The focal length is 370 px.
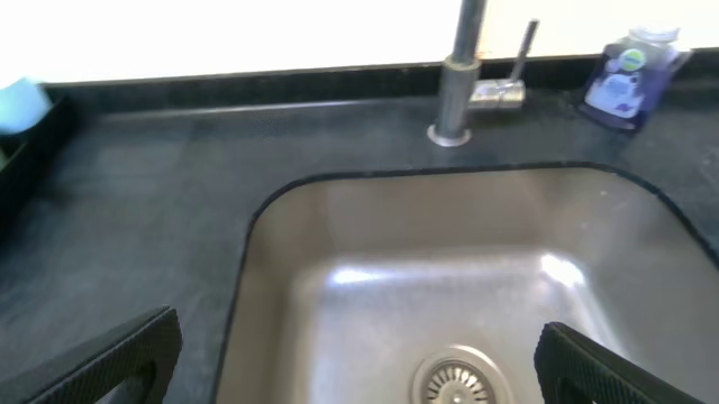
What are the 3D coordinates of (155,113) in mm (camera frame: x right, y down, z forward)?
(-266, -121, 482)

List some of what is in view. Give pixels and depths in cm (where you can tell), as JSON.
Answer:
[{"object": "steel sink", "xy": [281, 258], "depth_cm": 41.2}, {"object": "black tray", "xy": [27, 157], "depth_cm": 38.9}, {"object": "dark counter", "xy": [147, 192], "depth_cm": 39.0}, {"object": "light blue cup", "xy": [23, 103], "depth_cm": 41.1}, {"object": "round drain", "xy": [461, 379]}, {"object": "faucet", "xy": [461, 77], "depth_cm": 37.2}]

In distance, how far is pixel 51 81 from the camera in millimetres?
464

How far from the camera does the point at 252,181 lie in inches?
15.35

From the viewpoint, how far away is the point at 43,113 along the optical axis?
0.432 metres

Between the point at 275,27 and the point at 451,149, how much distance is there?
255 mm

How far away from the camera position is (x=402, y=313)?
419mm

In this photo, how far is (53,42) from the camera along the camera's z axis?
43.9 centimetres

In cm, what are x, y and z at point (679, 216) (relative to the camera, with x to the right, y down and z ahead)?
(31.4, 1.0, 35.7)

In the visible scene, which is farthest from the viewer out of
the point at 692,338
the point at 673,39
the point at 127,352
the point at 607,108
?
the point at 607,108

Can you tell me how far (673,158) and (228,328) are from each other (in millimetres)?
488

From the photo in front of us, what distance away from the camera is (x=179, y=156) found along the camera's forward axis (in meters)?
0.424

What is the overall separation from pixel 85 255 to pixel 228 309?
16.5cm

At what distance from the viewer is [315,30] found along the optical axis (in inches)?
17.54

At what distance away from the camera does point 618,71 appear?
0.408 metres

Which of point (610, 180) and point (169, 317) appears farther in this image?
point (610, 180)

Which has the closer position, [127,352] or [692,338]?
[127,352]

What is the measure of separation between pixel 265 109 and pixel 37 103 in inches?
10.23
